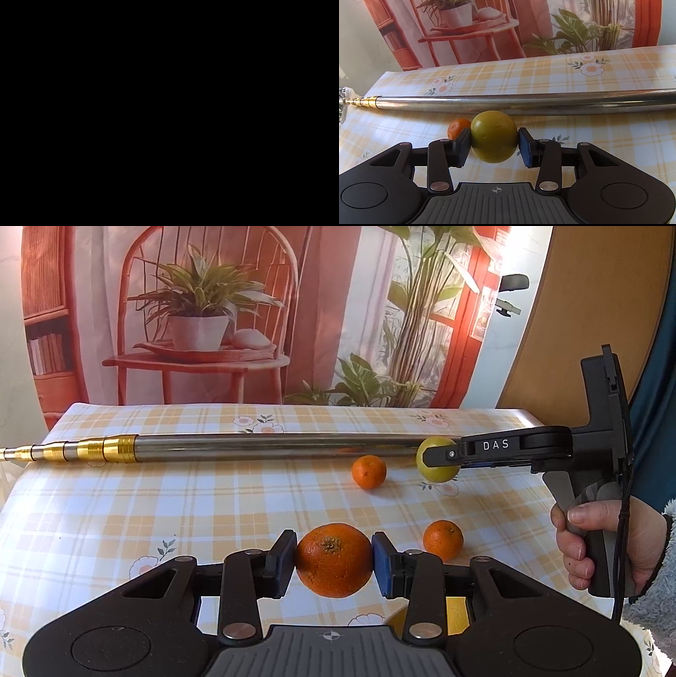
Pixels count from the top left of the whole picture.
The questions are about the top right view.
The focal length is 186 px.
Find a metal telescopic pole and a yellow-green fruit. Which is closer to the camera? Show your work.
Metal telescopic pole: at (528, 105), depth ≈ 21.9 cm
Yellow-green fruit: at (494, 139), depth ≈ 12.4 cm
Comparison: 12.4 < 21.9
Closer: yellow-green fruit
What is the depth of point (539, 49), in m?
0.644
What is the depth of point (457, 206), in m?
0.048
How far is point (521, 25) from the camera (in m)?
0.603
